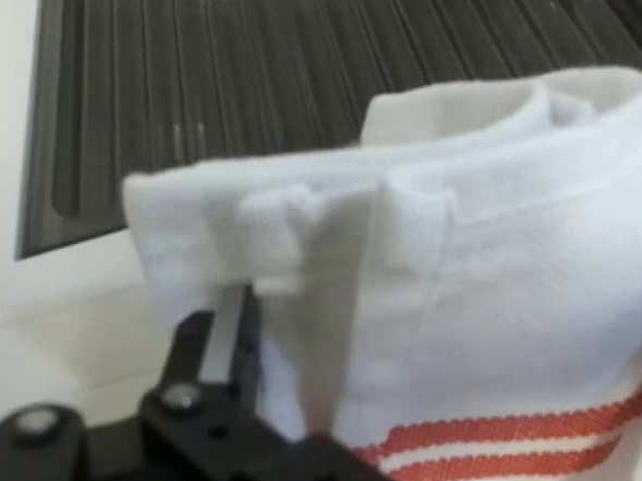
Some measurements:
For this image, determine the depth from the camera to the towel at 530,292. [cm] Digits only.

14.5

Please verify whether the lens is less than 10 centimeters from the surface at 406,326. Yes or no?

no

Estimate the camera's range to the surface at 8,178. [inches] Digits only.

9.7

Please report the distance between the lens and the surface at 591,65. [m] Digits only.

0.219

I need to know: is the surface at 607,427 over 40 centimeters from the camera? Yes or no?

no

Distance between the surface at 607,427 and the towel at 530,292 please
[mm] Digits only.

41

